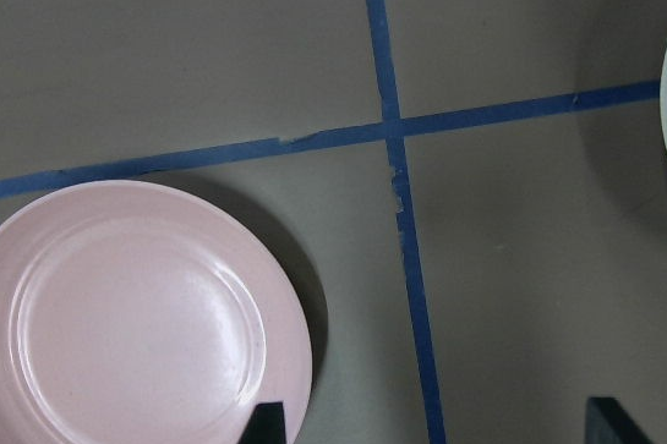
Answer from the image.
<question>How far does the pink plate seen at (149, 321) sit to either side of the jaws? Round it. Answer in a sentence.</question>
<answer>I need to move sideways to line up with the pink plate, and the move is 15 cm to the left.</answer>
<question>What depth does the camera see the pink plate at? Round it. Answer in a sentence.</question>
<answer>The camera is separated from the pink plate by 32 cm.</answer>
